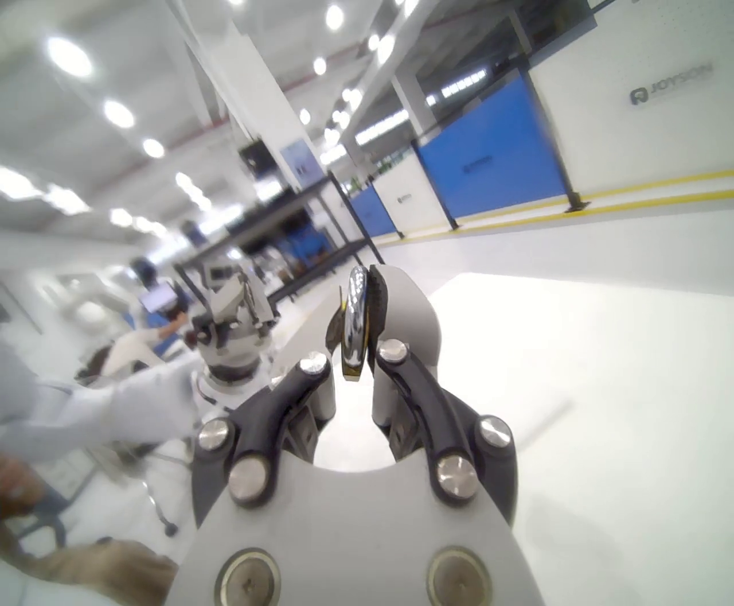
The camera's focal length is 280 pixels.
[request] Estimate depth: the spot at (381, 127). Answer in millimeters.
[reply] Roughly 5532mm from the viewpoint.
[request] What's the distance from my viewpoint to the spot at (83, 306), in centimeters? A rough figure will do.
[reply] Roughly 421cm.
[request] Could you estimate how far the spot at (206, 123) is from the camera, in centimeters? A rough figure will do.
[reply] 399cm from the camera.
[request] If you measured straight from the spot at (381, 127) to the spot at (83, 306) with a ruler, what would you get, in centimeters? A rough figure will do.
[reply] Close to 621cm.
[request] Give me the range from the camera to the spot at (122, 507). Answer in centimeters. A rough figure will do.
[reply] 188cm.
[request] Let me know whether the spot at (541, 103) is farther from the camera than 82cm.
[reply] Yes.
